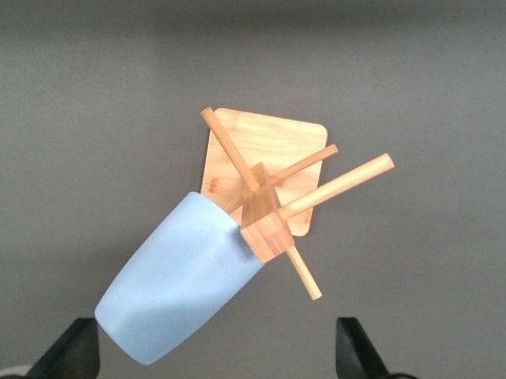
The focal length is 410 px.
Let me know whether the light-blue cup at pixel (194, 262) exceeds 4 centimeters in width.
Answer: Yes.
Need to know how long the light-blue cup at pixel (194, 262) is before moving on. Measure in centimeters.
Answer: That's around 10.8 centimeters.
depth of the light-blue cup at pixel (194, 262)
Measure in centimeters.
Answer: It's 26.3 centimeters away.
